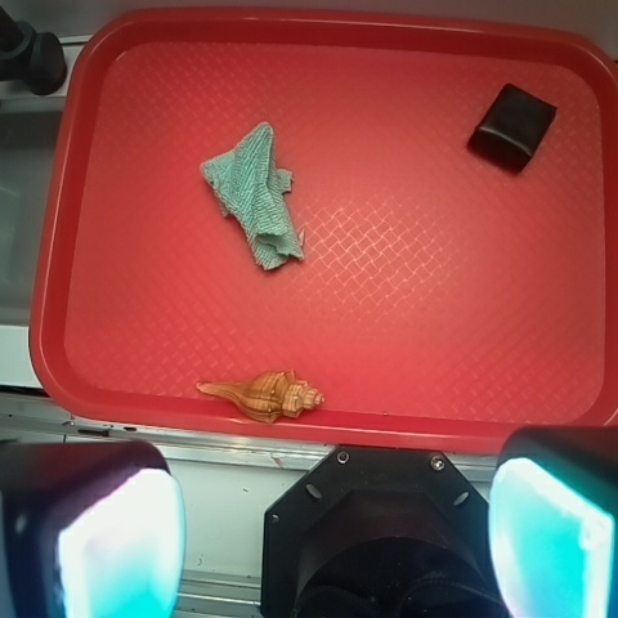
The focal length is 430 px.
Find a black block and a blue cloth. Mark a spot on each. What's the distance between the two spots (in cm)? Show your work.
Black block: pixel (511, 126), depth ≈ 28.4 cm
Blue cloth: pixel (255, 192), depth ≈ 27.5 cm
Gap in the image plane ≈ 18.1 cm
Depth gap = 28.4 - 27.5 = 0.9 cm
Total distance = sqrt(gap in the image plane^2 + depth gap^2) = sqrt(18.1^2 + 0.9^2) = 18.1 cm
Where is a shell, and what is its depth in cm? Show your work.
Pixel: (265, 394)
Opposite edges: (258, 376), (265, 423)
Size in the image = sqrt((265 - 258)^2 + (423 - 376)^2) = 48 px
Real size ≈ 3.1 cm
Depth = focal length * real size / size in the image = 430 * 3.1 / 48 = 27.8 cm
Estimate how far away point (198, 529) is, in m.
0.286
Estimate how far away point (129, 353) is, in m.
0.294
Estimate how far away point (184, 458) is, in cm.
28.9
